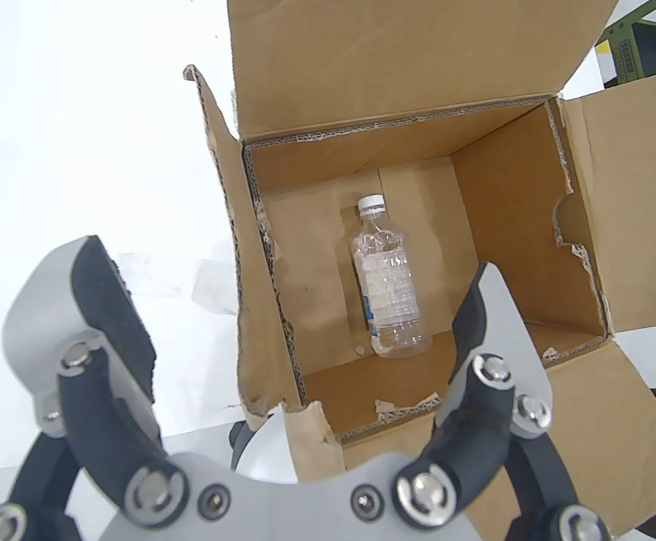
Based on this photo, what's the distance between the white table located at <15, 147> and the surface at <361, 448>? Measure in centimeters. approx. 45 cm
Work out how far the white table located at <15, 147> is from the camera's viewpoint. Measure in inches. approx. 13 in
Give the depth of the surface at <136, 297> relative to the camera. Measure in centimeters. approx. 38 cm
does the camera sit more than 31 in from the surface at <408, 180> no
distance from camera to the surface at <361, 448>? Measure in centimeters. approx. 27 cm
